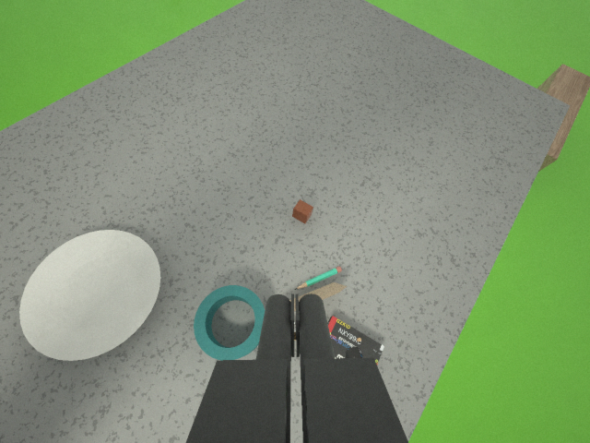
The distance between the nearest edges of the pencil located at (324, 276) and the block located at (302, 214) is 10.6 centimetres.
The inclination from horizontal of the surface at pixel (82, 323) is 1 degree.
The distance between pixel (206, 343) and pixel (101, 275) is 23.8 centimetres.
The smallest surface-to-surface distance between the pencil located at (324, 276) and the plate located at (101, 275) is 23.1 centimetres.
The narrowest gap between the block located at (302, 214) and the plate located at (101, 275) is 26.1 centimetres.
